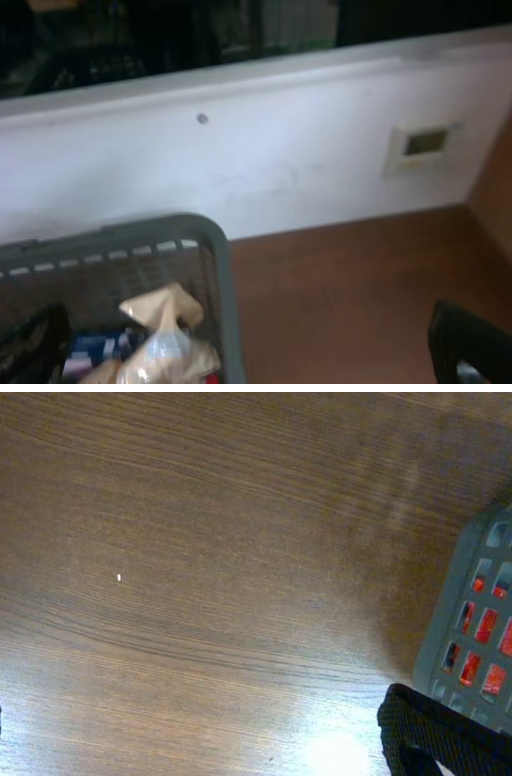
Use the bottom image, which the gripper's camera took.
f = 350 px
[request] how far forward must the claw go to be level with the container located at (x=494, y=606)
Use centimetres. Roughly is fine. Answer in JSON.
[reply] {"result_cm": 16}
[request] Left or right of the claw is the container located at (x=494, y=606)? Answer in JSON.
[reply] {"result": "right"}
